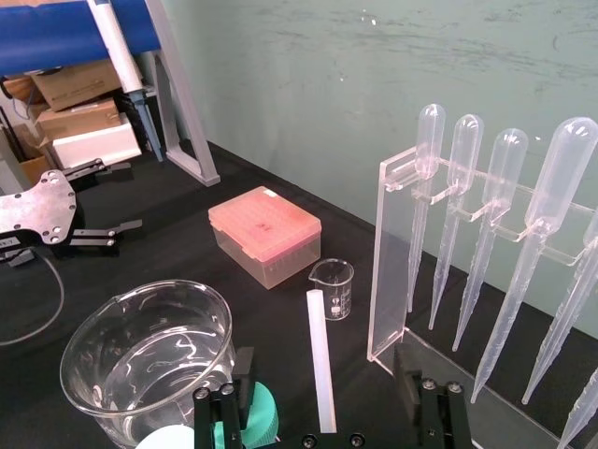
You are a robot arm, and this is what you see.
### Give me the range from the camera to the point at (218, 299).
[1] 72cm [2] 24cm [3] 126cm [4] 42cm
[2]

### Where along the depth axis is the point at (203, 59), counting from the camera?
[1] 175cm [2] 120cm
[2]

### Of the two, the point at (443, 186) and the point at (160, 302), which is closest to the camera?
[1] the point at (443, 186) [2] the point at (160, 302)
[1]

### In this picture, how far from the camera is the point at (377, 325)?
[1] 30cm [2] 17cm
[1]

